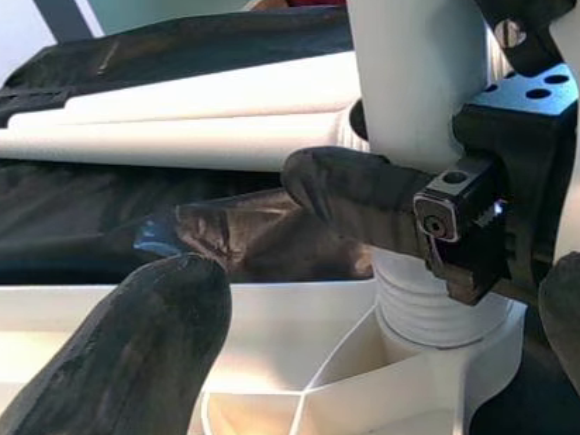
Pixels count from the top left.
Input: Is the point at (462, 352) nearer to the camera than the point at (452, 263), or the other way round?
Output: The point at (452, 263)
Input: Straight-line distance, the point at (452, 263) to the point at (197, 242)?
Output: Approx. 168 mm
Input: Find out if the point at (535, 256) is farther than 100 mm from the camera
Output: Yes
Input: depth of the point at (73, 230)
Output: Approx. 321 mm
Input: So how much further back is the point at (197, 242) than the point at (339, 218), then?
Output: Approx. 113 mm
Input: Please report the distance between the lens and the point at (175, 121).
Output: Approx. 350 mm
